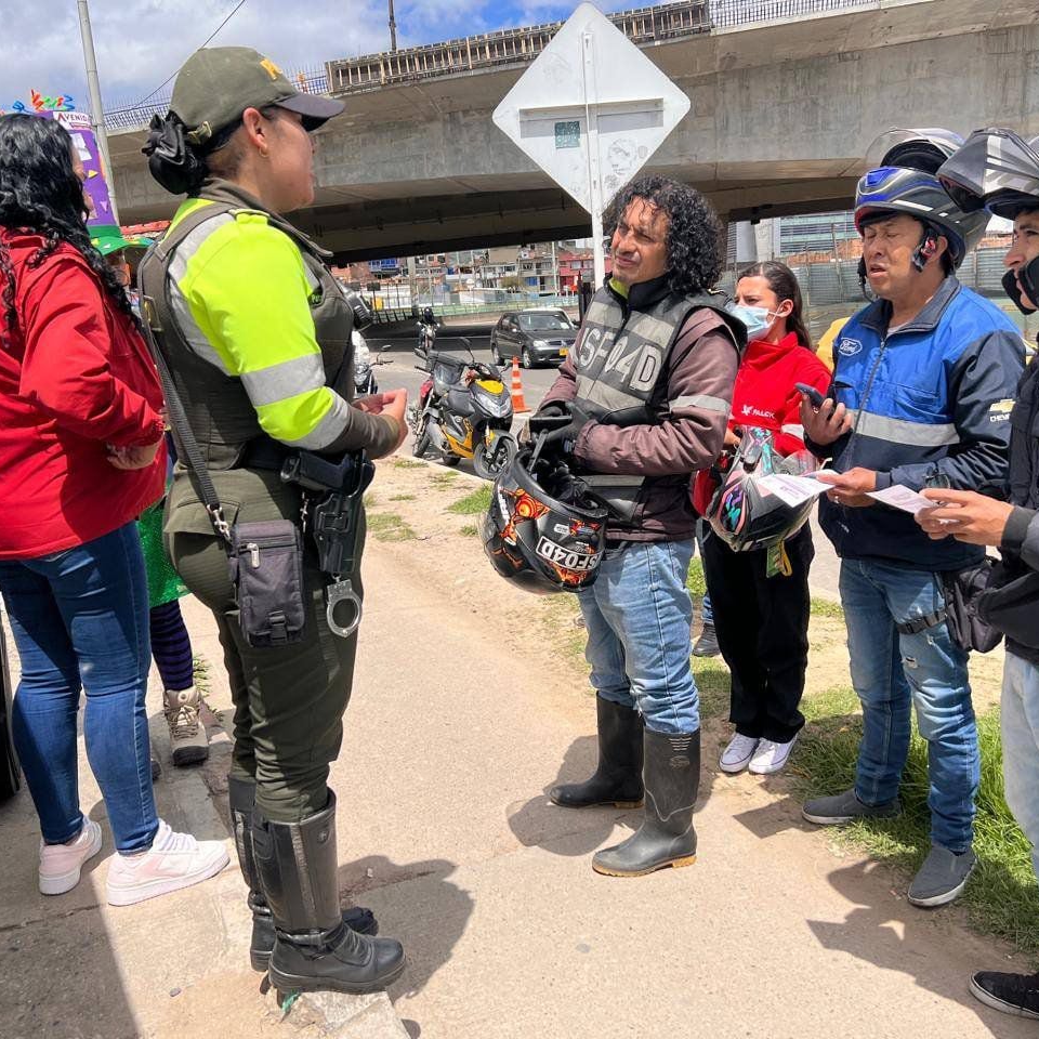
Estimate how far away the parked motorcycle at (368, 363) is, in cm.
523.0
